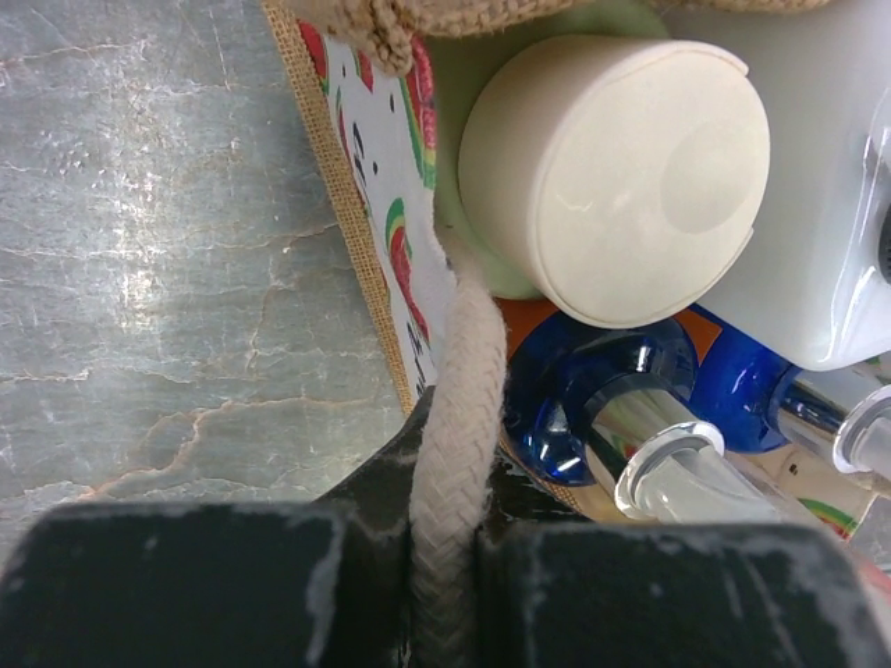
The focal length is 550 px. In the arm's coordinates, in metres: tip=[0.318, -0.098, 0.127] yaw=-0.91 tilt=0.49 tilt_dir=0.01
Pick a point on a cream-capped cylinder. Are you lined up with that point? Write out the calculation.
Cream-capped cylinder: at (614, 160)
Going straight down, the gripper lands at: (368, 263)
Error right in the picture ≈ 0.012 m
Error up in the picture ≈ 0.071 m
Picture right, in the arm's axes = (cos(yaw), sin(yaw)) = (cos(-0.91), sin(-0.91)) = (0.614, -0.790)
Picture up, in the arm's axes = (-sin(yaw), cos(yaw)) = (0.790, 0.614)
Move = error right × picture right + error up × picture up = 0.012 × (0.614, -0.790) + 0.071 × (0.790, 0.614) = (0.063, 0.034) m
Goal = tip + move = (0.318, -0.098) + (0.063, 0.034) = (0.381, -0.064) m
Length of the move = √(0.063² + 0.034²) = 0.072 m
Lined up (within 0.02 m)? 0.072 ≥ 0.02, so no
